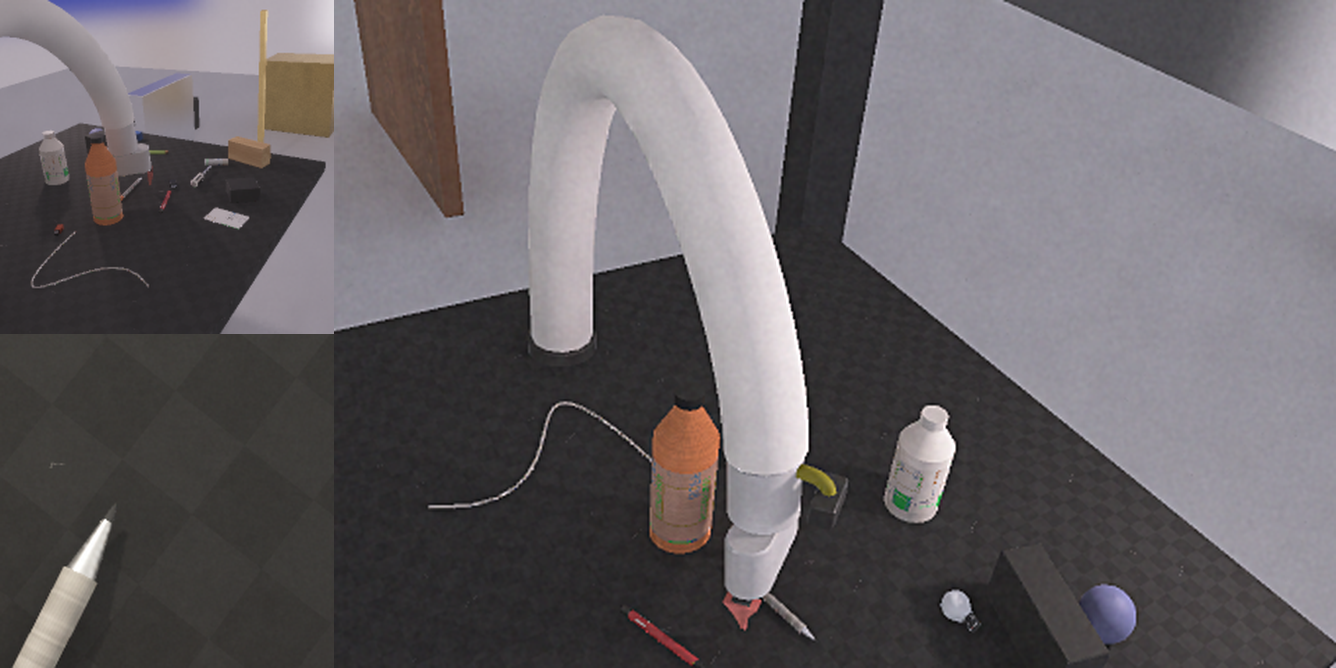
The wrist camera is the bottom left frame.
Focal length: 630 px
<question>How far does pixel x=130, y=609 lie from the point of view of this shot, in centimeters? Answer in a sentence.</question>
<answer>In this image, the depth of pixel x=130, y=609 is roughly 15.6 cm.</answer>
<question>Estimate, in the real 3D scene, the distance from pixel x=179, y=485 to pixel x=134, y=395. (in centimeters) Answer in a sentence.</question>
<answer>As the crow flies, pixel x=179, y=485 to pixel x=134, y=395 is 2.6 cm.</answer>
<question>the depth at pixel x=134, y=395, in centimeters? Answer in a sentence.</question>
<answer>Pixel x=134, y=395 lies at roughly 16.4 cm from the camera.</answer>
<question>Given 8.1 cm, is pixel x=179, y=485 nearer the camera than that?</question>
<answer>No</answer>
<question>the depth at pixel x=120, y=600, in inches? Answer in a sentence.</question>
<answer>Relative to the camera, pixel x=120, y=600 sits at a depth of 6.1 in.</answer>
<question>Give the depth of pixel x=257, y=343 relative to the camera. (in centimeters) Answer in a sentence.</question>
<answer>Relative to the camera, pixel x=257, y=343 sits at a depth of 17.5 cm.</answer>
